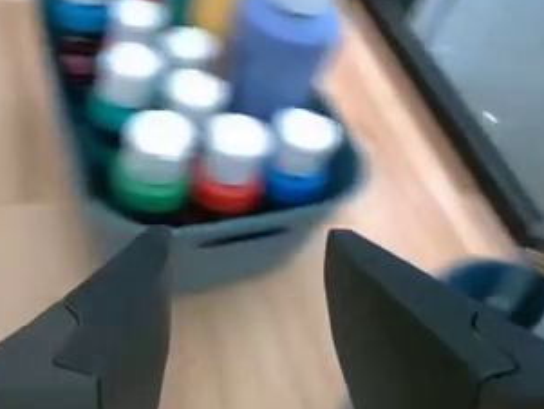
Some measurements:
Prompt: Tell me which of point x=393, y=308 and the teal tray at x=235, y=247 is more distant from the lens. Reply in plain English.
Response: In terms of distance to the camera, between point x=393, y=308 and the teal tray at x=235, y=247 the larger belongs to the teal tray at x=235, y=247.

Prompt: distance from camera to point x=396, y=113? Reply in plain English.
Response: The estimated depth of point x=396, y=113 from the camera is 47.5 cm.

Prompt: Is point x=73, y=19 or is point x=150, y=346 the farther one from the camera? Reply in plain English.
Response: Of the two, point x=73, y=19 and point x=150, y=346, the farther is point x=73, y=19.

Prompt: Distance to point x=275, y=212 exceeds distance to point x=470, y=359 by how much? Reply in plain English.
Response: Behind point x=470, y=359, at a greater camera distance, sits point x=275, y=212, by 23.0 cm.

